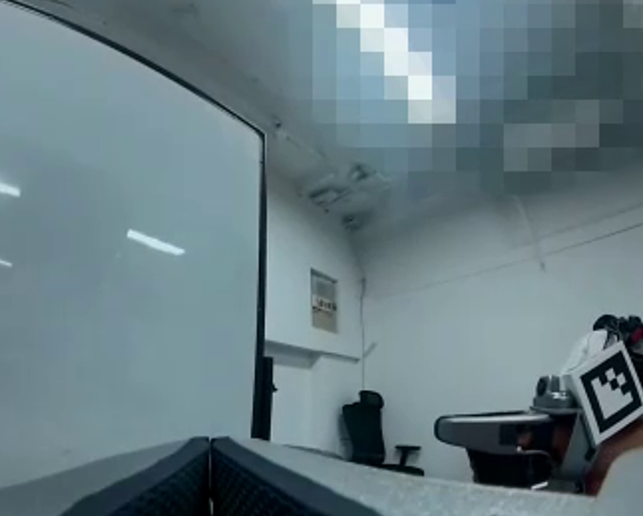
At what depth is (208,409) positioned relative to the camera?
1.461ft

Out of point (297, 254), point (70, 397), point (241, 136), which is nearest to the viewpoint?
point (70, 397)

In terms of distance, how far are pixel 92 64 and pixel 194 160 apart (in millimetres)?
315

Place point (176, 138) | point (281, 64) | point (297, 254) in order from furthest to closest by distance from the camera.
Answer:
point (297, 254)
point (281, 64)
point (176, 138)

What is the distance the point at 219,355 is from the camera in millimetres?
502

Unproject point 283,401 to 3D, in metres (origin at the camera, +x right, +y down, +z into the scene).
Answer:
(-0.261, 1.202, 2.382)

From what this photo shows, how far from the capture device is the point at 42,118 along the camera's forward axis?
1.149ft

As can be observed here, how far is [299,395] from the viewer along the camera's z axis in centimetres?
255.2

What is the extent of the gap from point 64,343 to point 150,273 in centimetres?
18.0

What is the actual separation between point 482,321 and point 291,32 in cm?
290.3

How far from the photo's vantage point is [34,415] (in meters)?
0.229

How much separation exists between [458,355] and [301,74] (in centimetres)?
282.9

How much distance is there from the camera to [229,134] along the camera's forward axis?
0.712 metres

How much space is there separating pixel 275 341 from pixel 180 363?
201.2cm

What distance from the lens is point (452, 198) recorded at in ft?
11.327

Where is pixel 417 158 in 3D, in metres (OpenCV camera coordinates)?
(1.025, -1.027, 3.282)

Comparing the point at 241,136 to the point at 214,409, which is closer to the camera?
the point at 214,409

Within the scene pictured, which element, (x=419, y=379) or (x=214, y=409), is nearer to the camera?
(x=214, y=409)

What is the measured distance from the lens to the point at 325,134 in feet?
9.532

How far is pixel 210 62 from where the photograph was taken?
81.01 inches

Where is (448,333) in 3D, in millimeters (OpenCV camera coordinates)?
(1285, 710, 3051)

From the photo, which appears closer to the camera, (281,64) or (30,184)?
(30,184)

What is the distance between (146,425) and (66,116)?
56.6cm
